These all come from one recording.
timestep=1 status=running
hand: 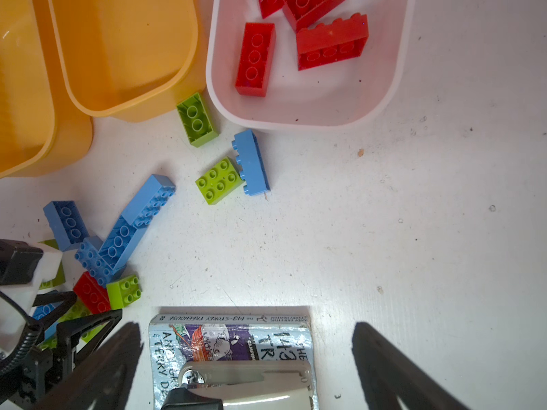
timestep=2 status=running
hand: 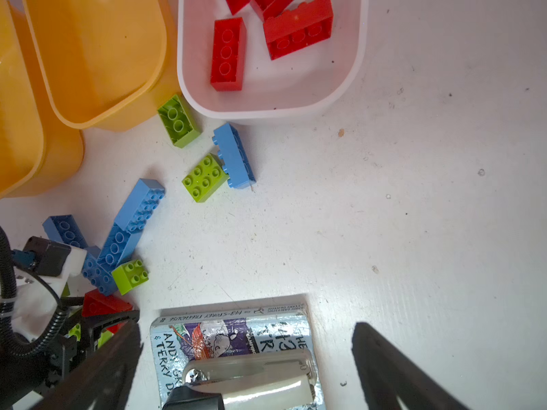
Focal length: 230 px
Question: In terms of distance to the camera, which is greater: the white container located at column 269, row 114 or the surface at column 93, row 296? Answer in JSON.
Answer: {"answer": "surface at column 93, row 296"}

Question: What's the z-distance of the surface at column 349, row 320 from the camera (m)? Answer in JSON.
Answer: {"answer_m": 0.257}

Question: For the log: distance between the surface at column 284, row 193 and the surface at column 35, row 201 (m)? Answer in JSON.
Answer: {"answer_m": 0.396}

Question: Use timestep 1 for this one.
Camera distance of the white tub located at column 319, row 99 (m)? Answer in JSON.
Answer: {"answer_m": 0.258}

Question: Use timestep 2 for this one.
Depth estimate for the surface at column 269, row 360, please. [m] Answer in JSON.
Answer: {"answer_m": 0.243}

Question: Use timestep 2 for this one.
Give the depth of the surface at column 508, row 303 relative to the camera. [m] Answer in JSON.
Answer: {"answer_m": 0.237}

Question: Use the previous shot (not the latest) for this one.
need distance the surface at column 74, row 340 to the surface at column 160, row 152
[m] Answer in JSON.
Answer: {"answer_m": 0.219}

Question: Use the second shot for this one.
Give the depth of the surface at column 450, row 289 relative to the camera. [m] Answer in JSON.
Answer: {"answer_m": 0.243}

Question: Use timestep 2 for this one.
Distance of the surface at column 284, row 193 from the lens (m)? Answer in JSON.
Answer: {"answer_m": 0.263}

